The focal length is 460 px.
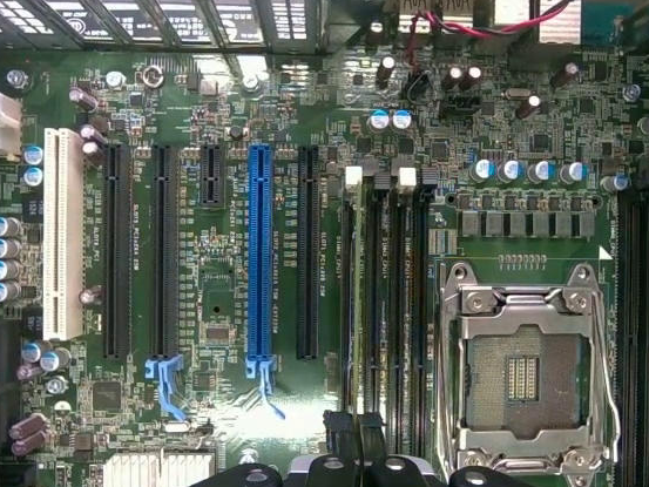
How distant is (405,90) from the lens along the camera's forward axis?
0.200m

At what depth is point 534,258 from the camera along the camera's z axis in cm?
20.5

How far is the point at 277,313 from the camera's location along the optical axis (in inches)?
7.95

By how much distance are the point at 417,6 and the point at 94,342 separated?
0.197m

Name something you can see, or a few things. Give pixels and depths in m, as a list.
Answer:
- empty processor socket [522,373]: 0.201 m
- ram [359,274]: 0.197 m

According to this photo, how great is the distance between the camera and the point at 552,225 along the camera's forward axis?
20.2 centimetres

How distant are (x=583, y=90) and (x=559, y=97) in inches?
0.48

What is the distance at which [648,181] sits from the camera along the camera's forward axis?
0.189 meters

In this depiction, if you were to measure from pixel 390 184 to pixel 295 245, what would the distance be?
49 mm

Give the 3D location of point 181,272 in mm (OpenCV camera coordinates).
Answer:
(-62, 13, 202)

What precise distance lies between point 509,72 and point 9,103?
0.703 ft

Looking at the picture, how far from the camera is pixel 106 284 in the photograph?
197mm

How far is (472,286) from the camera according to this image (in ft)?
0.659

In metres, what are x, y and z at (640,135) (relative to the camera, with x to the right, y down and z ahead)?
(0.144, -0.049, 0.208)

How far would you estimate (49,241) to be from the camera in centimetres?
18.8
